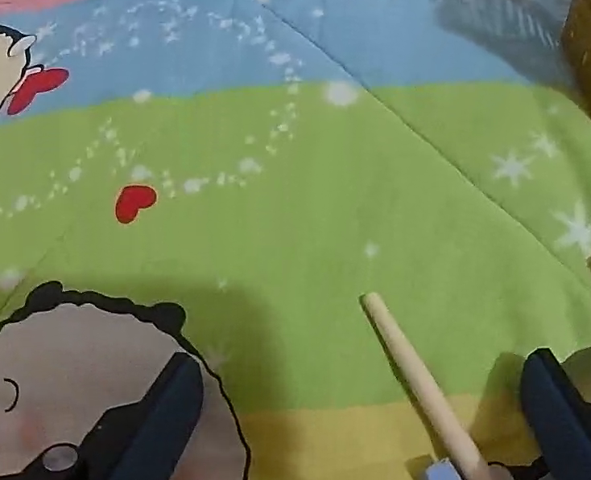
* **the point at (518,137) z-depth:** 158 millimetres
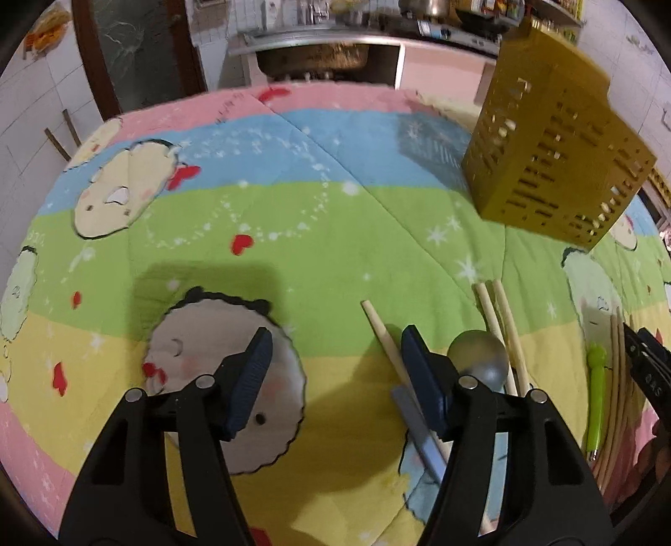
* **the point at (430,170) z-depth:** 190 millimetres
